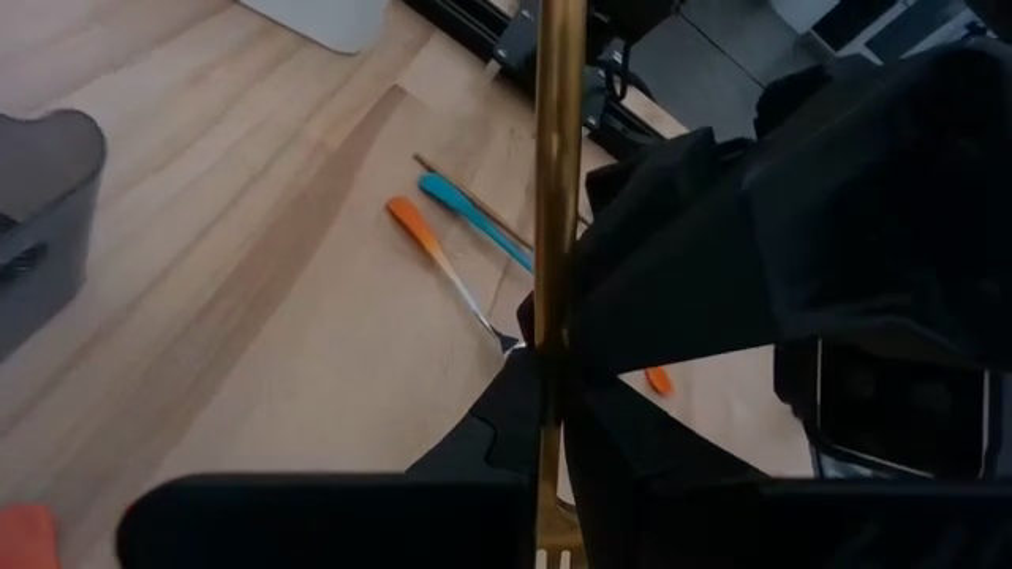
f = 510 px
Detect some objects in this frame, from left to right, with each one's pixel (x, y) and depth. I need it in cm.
gray container: [51, 166]; 16.6 cm
orange handled utensil: [408, 215]; 33.6 cm
blue handled utensil: [435, 185]; 36.4 cm

